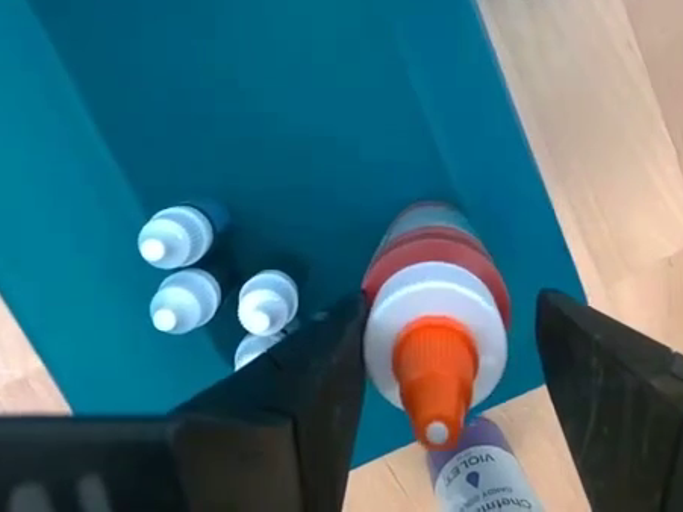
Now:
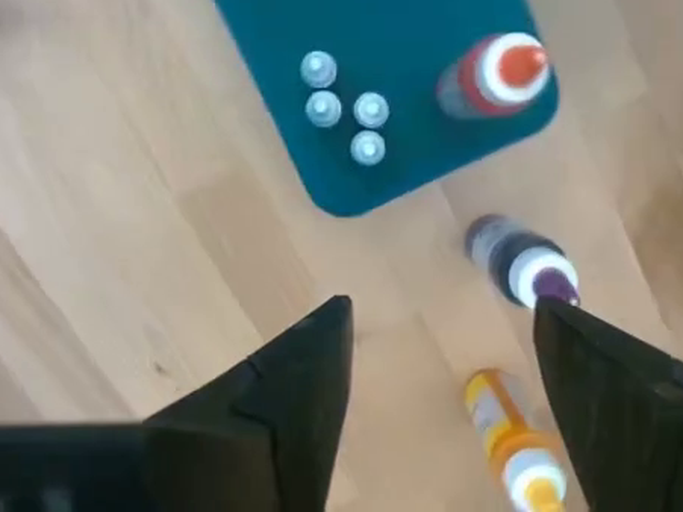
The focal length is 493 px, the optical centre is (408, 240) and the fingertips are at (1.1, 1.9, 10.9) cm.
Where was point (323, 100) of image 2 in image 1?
[184, 288]
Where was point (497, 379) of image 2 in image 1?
out of view
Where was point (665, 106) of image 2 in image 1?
out of view
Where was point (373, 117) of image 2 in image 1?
[268, 318]
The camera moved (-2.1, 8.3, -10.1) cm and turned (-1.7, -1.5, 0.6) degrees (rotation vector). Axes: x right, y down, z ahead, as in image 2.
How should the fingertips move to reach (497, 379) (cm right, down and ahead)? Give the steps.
In image 1: out of view, so can't triangulate
Depth by eye ≈ 31.4 cm
Right of the camera = (x - centre x) · depth / focal length = (497 - 408) · 31.4 / 493 = 5.7 cm
Down from the camera = (y - centre y) · depth / focal length = (379 - 240) · 31.4 / 493 = 8.9 cm
Offset = (right, down, depth) - fingertips = (5.7, 8.9, 31.4) - (1.1, 1.9, 10.9) = (4.6, 7.0, 20.5) cm
Would closing now pinch that exact spot? no
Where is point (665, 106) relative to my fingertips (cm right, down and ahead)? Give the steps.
In image 1: out of view, so can't triangulate
Depth by eye ≈ 30.0 cm
Right of the camera ≈ 15.8 cm
Down from the camera ≈ -8.3 cm
Offset = (right, down, depth) - fingertips = (15.8, -8.3, 30.0) - (1.1, 1.9, 10.9) = (14.7, -10.2, 19.1) cm
Would closing now pinch that exact spot? no
